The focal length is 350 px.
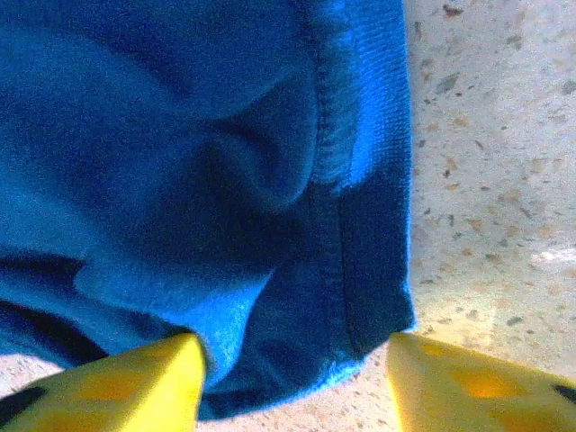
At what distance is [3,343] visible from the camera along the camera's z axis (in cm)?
12.1

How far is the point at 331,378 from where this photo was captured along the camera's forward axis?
0.093 metres

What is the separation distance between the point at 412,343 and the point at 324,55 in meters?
0.065

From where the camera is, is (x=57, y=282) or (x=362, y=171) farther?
(x=57, y=282)

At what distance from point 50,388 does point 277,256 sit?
0.169 ft

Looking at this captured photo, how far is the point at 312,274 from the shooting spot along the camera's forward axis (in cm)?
8.5

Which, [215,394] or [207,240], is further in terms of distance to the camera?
[215,394]

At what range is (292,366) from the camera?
0.096m

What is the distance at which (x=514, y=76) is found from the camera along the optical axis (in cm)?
6.5

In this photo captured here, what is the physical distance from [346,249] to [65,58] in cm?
7.7

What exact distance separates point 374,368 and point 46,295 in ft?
0.327

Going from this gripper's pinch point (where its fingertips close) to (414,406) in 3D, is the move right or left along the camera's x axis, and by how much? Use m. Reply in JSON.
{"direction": "right", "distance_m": 0.024}

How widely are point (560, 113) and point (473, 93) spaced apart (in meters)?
0.016

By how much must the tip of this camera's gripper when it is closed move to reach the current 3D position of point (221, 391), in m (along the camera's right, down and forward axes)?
(-0.023, 0.019, 0.017)

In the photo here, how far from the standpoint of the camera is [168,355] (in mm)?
77

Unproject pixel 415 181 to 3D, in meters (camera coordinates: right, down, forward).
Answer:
(0.028, -0.009, 0.078)

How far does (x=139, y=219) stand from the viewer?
0.287ft

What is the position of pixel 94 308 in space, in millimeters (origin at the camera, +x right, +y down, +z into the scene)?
(-57, 26, 102)

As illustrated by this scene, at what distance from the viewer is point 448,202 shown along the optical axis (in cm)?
7.8

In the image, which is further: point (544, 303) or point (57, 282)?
point (57, 282)

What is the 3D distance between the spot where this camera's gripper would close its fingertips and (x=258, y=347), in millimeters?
12

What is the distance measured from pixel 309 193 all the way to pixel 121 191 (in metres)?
0.047

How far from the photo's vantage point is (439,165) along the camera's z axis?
0.246ft

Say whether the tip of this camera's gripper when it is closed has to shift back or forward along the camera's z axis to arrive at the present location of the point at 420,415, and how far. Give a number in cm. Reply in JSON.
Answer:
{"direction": "back", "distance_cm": 2.5}

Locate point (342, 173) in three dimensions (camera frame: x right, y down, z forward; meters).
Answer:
(0.011, -0.010, 0.074)
